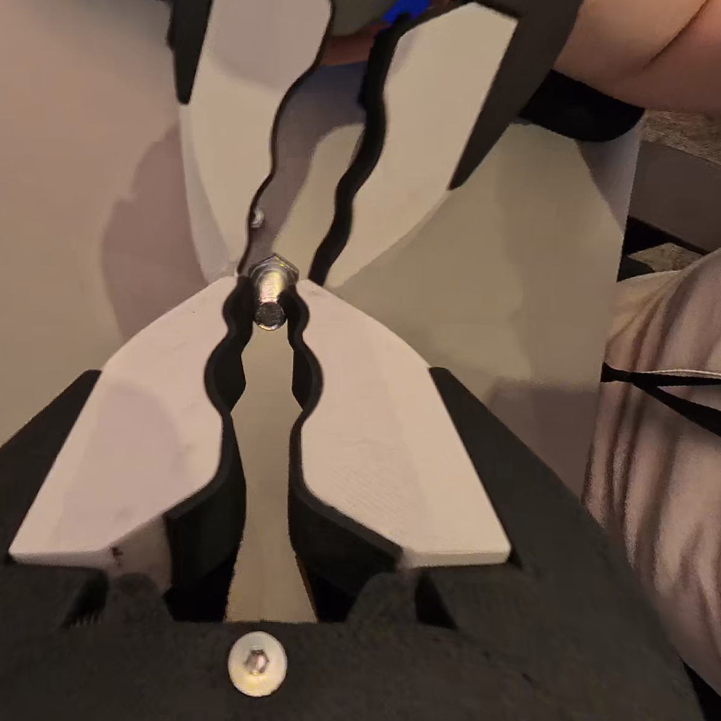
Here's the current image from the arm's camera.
**please estimate depth for the spot at 148,138
[centimetres] Digits only.**
28.1

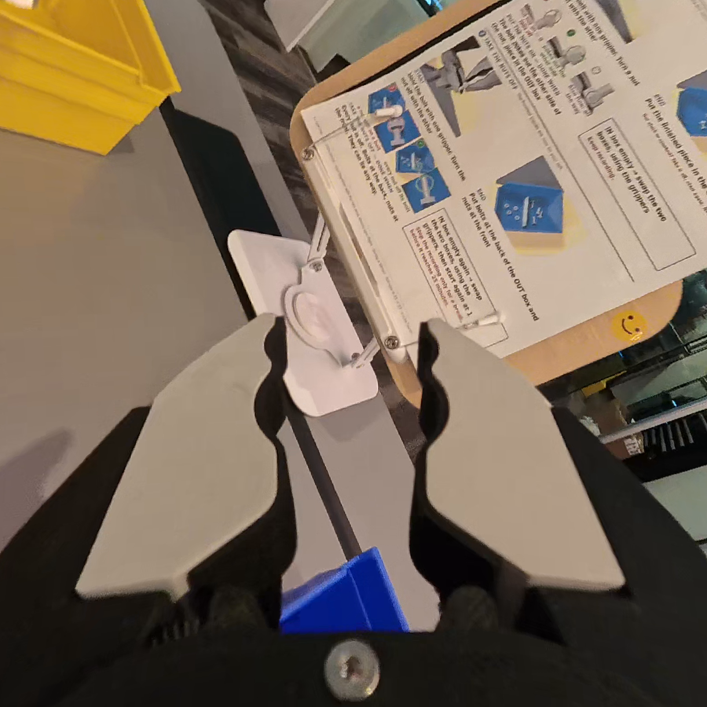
**please estimate depth for the spot at 191,638
[centimetres] Digits only.**
5.4

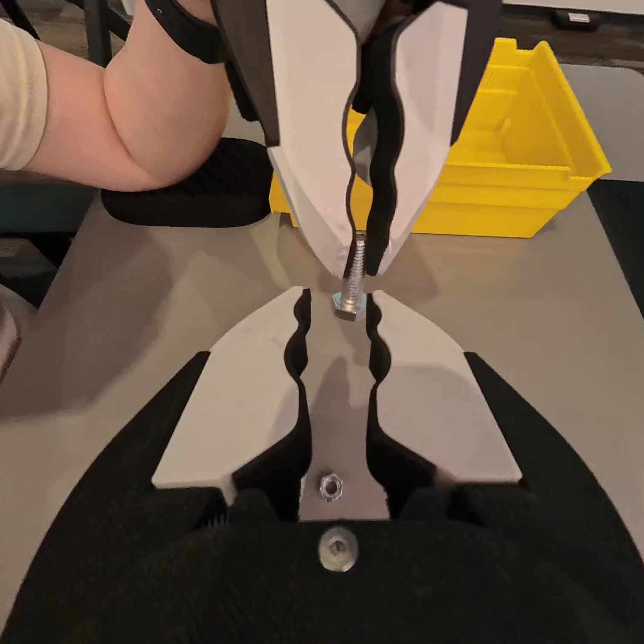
**please estimate depth for the spot at 495,135
[centimetres] Digits only.**
43.8

